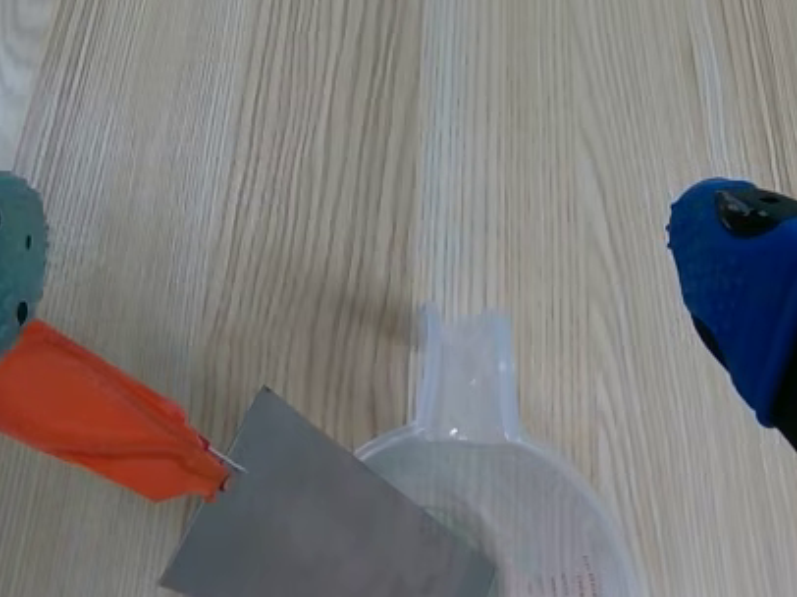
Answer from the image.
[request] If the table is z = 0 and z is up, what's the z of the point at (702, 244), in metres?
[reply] 0.206
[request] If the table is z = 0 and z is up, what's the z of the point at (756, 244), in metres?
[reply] 0.218
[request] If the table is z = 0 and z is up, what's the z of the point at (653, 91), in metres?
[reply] 0.000
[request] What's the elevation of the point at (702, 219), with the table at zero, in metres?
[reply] 0.207
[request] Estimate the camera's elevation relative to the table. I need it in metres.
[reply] 0.300
